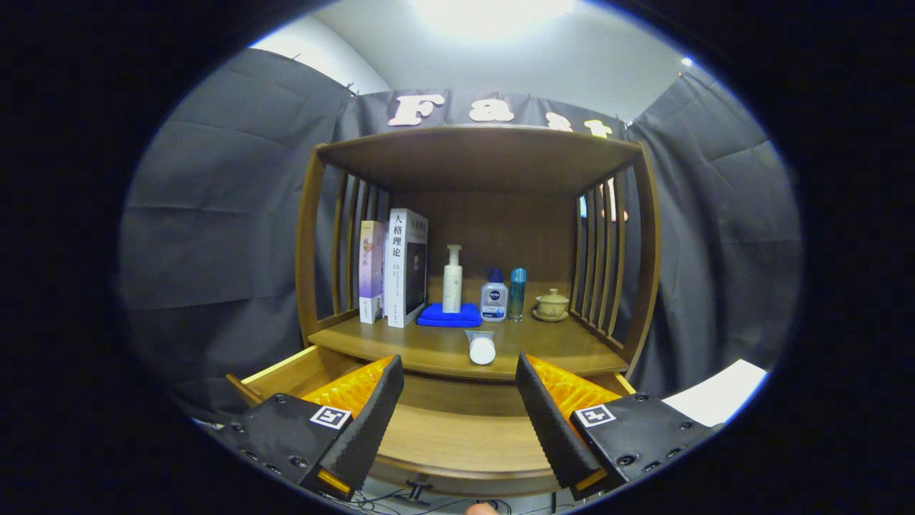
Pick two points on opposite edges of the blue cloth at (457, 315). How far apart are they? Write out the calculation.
Physical size ≈ 12.3 cm
Edges: (420, 315), (479, 315)
Apparent size = 479 - 420 = 59 px
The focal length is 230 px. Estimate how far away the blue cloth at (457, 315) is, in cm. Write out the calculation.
Distance from the camera = focal length · physical size / apparent size = 230 · 12.3 / 59 = 47.9 cm
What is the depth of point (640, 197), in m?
0.273
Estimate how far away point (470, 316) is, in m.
0.479
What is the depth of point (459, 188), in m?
0.582
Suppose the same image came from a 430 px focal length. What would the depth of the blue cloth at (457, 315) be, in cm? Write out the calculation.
Distance from the camera = focal length · physical size / apparent size = 430 · 12.3 / 59 = 89.6 cm
